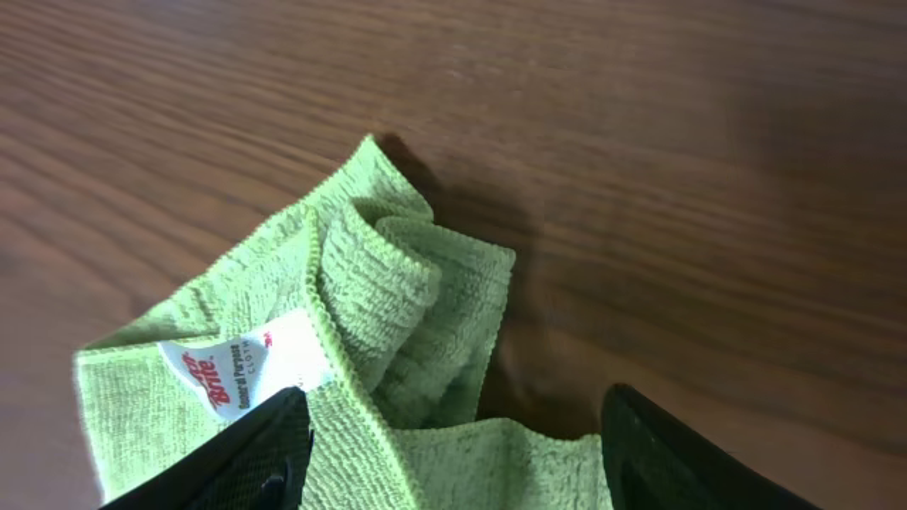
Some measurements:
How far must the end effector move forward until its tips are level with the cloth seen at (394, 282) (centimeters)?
3.4 centimeters more.
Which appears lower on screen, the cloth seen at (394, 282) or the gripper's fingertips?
The gripper's fingertips are lower in the camera image.
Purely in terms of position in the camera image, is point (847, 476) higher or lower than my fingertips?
In the camera image, point (847, 476) appears lower than the fingertips.
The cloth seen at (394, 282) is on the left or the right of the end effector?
Pretty sure it's left.
